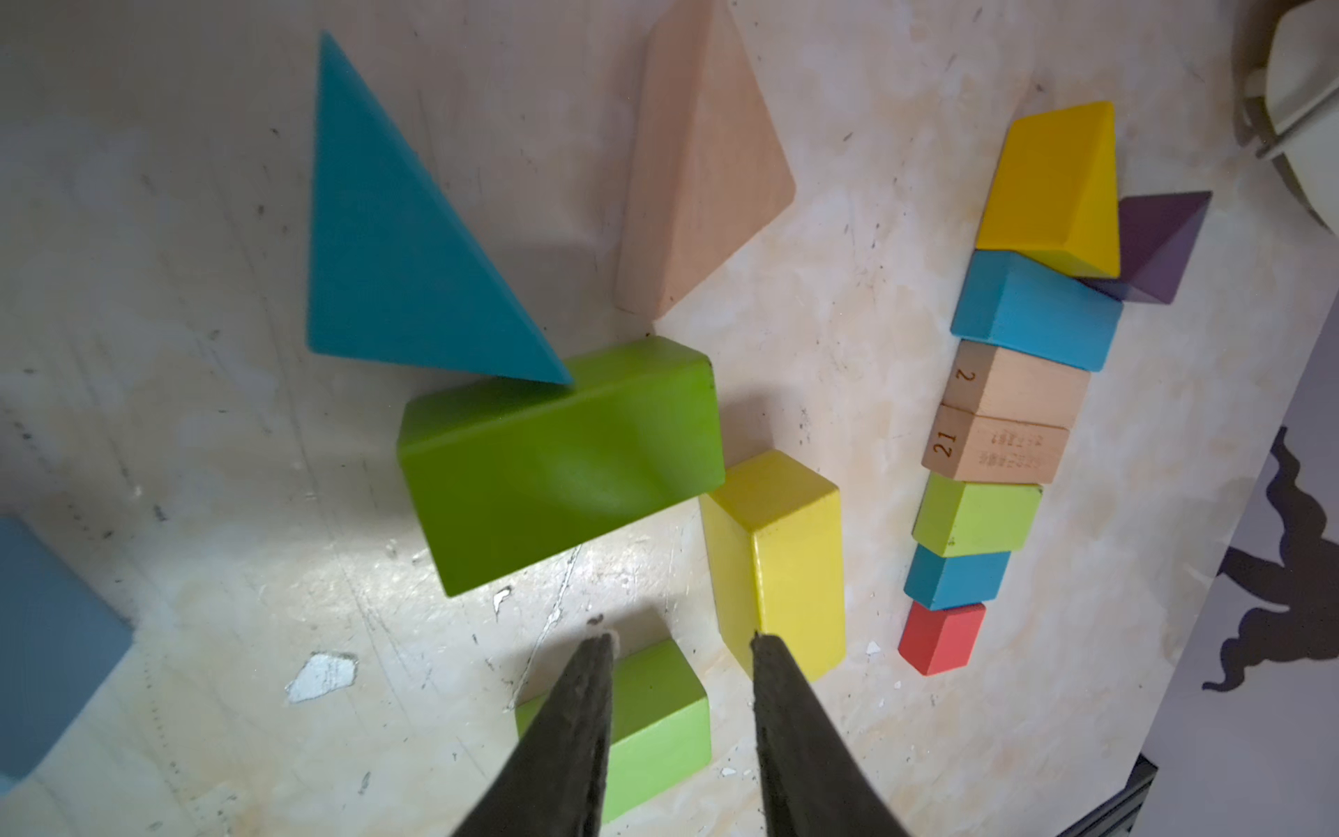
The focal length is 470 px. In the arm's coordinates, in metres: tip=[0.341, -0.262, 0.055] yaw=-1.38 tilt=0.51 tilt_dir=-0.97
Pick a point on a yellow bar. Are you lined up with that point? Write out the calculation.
Yellow bar: pixel (780, 558)
Spot straight below the gripper: (603, 552)
Offset right in the image ~ 0.038 m
Offset up in the image ~ 0.004 m
Image right, in the arm's axes = (cos(yaw), sin(yaw)) = (cos(-1.38), sin(-1.38)) = (0.190, -0.982)
Image up, in the arm's axes = (-sin(yaw), cos(yaw)) = (0.982, 0.190)
Move = offset right * image right + offset up * image up = 0.038 * (0.190, -0.982) + 0.004 * (0.982, 0.190) = (0.011, -0.037) m
Target = tip + move = (0.341, -0.262) + (0.011, -0.037) = (0.352, -0.299) m
Length of the move = sqrt(0.011**2 + (-0.037)**2) = 0.039 m
Lined up (within 0.02 m)? 0.039 >= 0.02, so no
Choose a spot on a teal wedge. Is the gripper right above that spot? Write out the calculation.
Teal wedge: pixel (392, 240)
Spot straight below the gripper: (603, 552)
Offset right in the image ~ -0.039 m
Offset up in the image ~ 0.078 m
Image right, in the arm's axes = (cos(yaw), sin(yaw)) = (cos(-1.38), sin(-1.38)) = (0.190, -0.982)
Image up, in the arm's axes = (-sin(yaw), cos(yaw)) = (0.982, 0.190)
Move = offset right * image right + offset up * image up = -0.039 * (0.190, -0.982) + 0.078 * (0.982, 0.190) = (0.069, 0.053) m
Target = tip + move = (0.341, -0.262) + (0.069, 0.053) = (0.410, -0.209) m
Length of the move = sqrt(0.069**2 + 0.053**2) = 0.087 m
Lined up (within 0.02 m)? 0.087 >= 0.02, so no
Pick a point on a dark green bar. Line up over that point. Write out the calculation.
Dark green bar: pixel (561, 456)
Spot straight below the gripper: (603, 552)
Offset right in the image ~ -0.017 m
Offset up in the image ~ 0.041 m
Image right, in the arm's axes = (cos(yaw), sin(yaw)) = (cos(-1.38), sin(-1.38)) = (0.190, -0.982)
Image up, in the arm's axes = (-sin(yaw), cos(yaw)) = (0.982, 0.190)
Move = offset right * image right + offset up * image up = -0.017 * (0.190, -0.982) + 0.041 * (0.982, 0.190) = (0.037, 0.024) m
Target = tip + move = (0.341, -0.262) + (0.037, 0.024) = (0.378, -0.238) m
Length of the move = sqrt(0.037**2 + 0.024**2) = 0.044 m
Already lined up (within 0.02 m)? 0.044 >= 0.02, so no
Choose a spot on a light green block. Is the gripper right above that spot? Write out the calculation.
Light green block: pixel (656, 724)
Spot straight below the gripper: (603, 552)
Offset right in the image ~ 0.005 m
Offset up in the image ~ -0.038 m
Image right, in the arm's axes = (cos(yaw), sin(yaw)) = (cos(-1.38), sin(-1.38)) = (0.190, -0.982)
Image up, in the arm's axes = (-sin(yaw), cos(yaw)) = (0.982, 0.190)
Move = offset right * image right + offset up * image up = 0.005 * (0.190, -0.982) + (-0.038) * (0.982, 0.190) = (-0.036, -0.012) m
Target = tip + move = (0.341, -0.262) + (-0.036, -0.012) = (0.305, -0.274) m
Length of the move = sqrt((-0.036)**2 + (-0.012)**2) = 0.038 m
Lined up (within 0.02 m)? 0.038 >= 0.02, so no
